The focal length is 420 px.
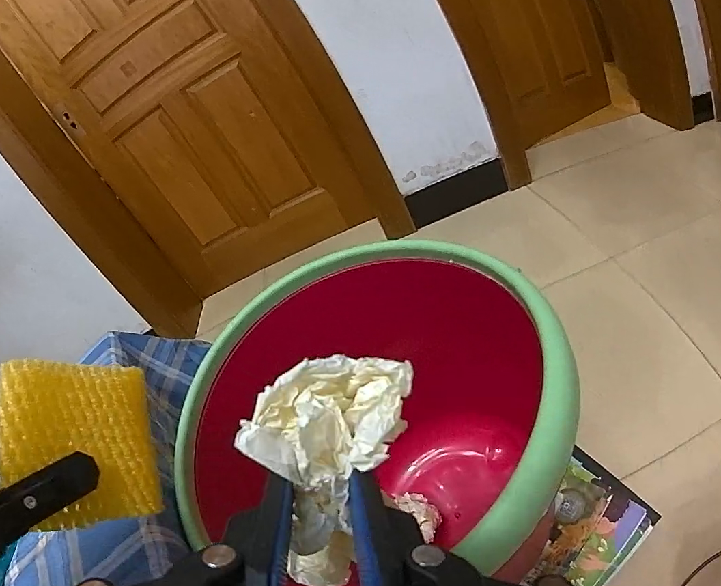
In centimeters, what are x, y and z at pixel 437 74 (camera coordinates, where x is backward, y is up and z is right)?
(-109.7, 64.4, 23.4)

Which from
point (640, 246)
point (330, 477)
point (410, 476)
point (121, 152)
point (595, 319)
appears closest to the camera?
point (330, 477)

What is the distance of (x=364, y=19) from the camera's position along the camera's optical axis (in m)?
0.978

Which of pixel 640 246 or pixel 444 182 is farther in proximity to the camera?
pixel 444 182

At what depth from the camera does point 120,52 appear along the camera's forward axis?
106.3 cm

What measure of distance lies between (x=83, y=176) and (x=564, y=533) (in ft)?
5.193

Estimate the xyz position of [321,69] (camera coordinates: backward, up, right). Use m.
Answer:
(-1.035, 0.622, -0.089)

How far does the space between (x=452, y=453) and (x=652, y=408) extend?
0.497 m

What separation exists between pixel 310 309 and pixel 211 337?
122.1 centimetres

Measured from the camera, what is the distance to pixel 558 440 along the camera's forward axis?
0.137 m

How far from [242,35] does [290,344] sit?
1.220 m

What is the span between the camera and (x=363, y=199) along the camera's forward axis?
150.1 centimetres

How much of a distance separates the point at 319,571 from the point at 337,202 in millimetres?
1461

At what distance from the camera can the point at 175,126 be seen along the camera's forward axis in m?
1.256

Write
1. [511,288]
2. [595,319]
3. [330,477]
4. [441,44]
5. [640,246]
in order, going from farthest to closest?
1. [441,44]
2. [640,246]
3. [595,319]
4. [511,288]
5. [330,477]

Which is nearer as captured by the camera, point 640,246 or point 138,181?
point 640,246

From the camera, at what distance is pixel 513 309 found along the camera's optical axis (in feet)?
0.733

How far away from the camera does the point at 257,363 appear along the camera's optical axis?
307mm

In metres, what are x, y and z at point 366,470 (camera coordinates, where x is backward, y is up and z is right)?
(-0.106, -0.047, 0.002)

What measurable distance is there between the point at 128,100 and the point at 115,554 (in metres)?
1.444

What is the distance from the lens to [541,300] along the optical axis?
0.190m

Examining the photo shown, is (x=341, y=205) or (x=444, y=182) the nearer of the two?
(x=444, y=182)

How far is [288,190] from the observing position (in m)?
1.452
